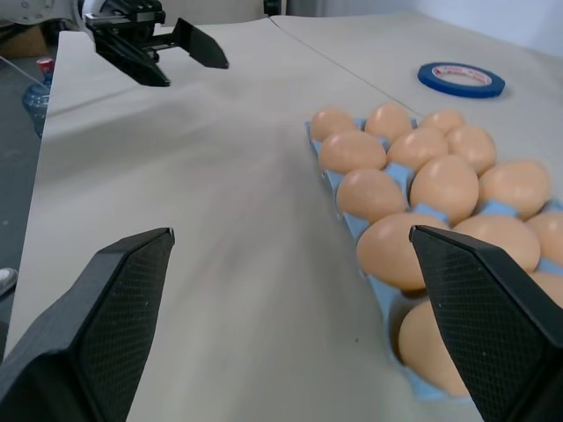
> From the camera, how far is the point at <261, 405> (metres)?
0.158 m
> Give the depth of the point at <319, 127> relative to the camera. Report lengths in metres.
0.306 m
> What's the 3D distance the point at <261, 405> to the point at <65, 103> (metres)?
0.406 m
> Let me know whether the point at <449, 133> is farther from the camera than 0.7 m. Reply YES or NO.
NO
